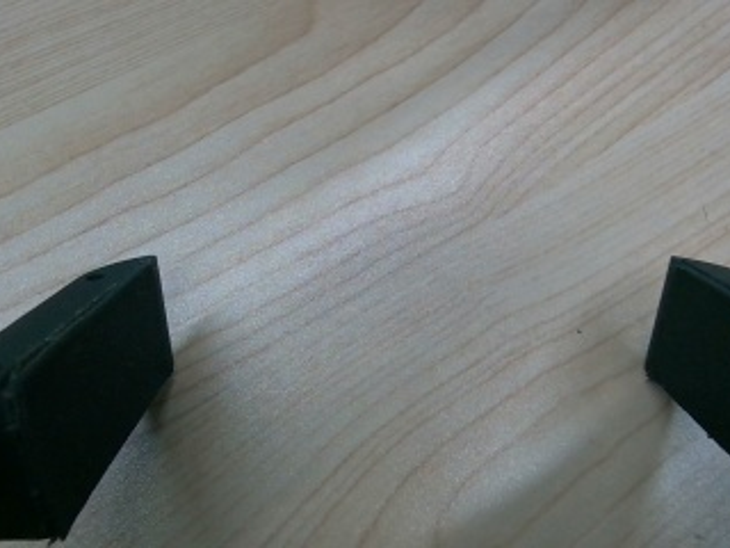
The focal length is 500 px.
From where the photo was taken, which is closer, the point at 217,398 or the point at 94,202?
the point at 217,398

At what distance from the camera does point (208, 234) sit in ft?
0.51

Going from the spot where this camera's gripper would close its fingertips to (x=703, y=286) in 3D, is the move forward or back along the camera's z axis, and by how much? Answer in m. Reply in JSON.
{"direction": "back", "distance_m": 0.021}

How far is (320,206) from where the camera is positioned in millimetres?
159

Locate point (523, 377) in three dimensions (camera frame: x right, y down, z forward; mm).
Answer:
(45, 30, 140)

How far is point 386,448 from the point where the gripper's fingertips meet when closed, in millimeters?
50

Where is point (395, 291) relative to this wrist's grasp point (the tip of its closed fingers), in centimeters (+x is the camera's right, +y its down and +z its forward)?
(-0.1, 0.3, 3.8)

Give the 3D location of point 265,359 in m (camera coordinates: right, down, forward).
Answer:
(-0.028, 0.024, 0.141)

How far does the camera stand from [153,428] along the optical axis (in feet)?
0.44

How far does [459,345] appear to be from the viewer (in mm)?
143

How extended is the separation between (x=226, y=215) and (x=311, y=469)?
0.08 metres

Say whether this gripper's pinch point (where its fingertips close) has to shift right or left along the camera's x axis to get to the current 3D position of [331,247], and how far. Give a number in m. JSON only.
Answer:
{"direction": "left", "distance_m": 0.021}

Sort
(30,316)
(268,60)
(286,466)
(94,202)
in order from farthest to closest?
(268,60) > (94,202) > (286,466) > (30,316)

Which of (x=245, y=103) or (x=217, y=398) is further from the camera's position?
(x=245, y=103)

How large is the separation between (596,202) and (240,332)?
0.396 feet

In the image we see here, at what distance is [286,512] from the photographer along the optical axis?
0.13m

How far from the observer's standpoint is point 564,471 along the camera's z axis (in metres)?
0.13

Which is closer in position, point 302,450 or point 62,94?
point 302,450

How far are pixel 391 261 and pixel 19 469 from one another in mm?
108

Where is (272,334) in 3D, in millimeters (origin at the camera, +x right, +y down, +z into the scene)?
(-27, 18, 144)

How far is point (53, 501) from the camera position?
6.8 centimetres

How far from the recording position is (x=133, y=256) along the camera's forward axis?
151mm

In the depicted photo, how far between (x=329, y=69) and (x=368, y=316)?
3.73 inches

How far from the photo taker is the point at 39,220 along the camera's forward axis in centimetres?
15.5

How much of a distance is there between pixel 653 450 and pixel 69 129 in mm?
207

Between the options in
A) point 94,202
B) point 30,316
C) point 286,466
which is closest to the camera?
point 30,316

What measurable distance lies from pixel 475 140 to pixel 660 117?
0.07 metres
